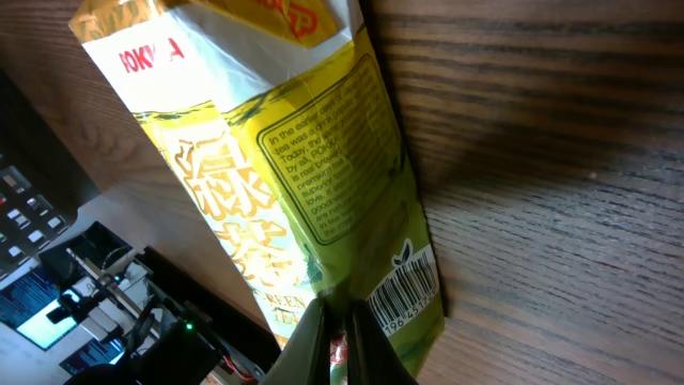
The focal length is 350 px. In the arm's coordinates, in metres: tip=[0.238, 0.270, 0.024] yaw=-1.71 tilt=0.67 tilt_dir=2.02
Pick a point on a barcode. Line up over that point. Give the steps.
Barcode: pixel (412, 289)
Where the gripper would land: (338, 318)
Error right in the picture ≈ 0.013 m
Error up in the picture ≈ -0.005 m, after correcting for the viewing angle (in raw pixels, the point is above the landing spot)
Picture right, in the arm's axes = (cos(yaw), sin(yaw)) = (cos(-1.71), sin(-1.71)) = (-0.139, -0.990)
Picture up, in the arm's axes = (-sin(yaw), cos(yaw)) = (0.990, -0.139)
Move = error right × picture right + error up × picture up = 0.013 × (-0.139, -0.990) + (-0.005) × (0.990, -0.139) = (-0.007, -0.012) m
New position = tip + move = (0.238, 0.270) + (-0.007, -0.012) = (0.231, 0.258) m
Length of the move = √((-0.007)² + (-0.012)²) = 0.014 m
Already lined up (within 0.02 m)? 0.014 < 0.02, so yes
